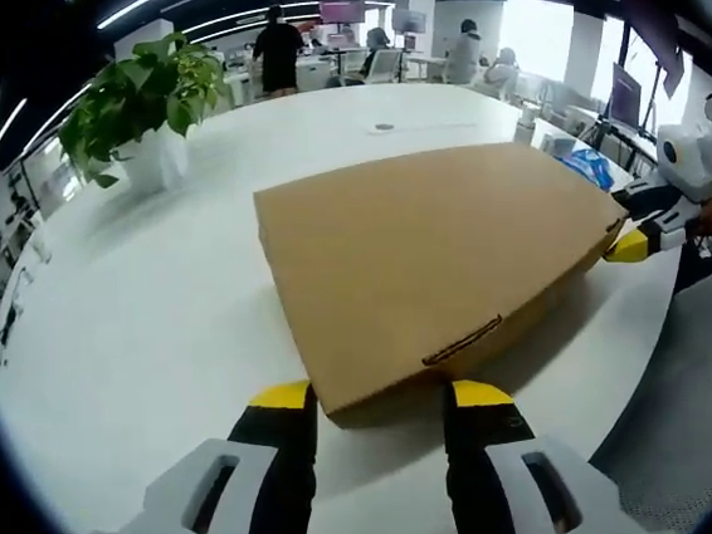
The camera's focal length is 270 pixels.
The point at (x=400, y=78) is how far from the camera?
=> 336.8 cm.
The point at (x=471, y=339) is how far from the camera?
=> 9.3 cm.
The point at (x=218, y=165) is how far from the camera?
=> 43.9 cm.
The point at (x=427, y=356) is how far from the camera?
=> 9.0 cm.
The point at (x=457, y=298) is how far from the camera?
=> 10.4 cm.
The point at (x=491, y=283) is how far from the camera?
=> 10.8 cm.
Checking: how far is the point at (x=218, y=165) from the point at (x=457, y=298)?
=> 50.3 cm.
Tell me the distance from the viewpoint to the point at (x=297, y=77).
=> 232.3 cm.
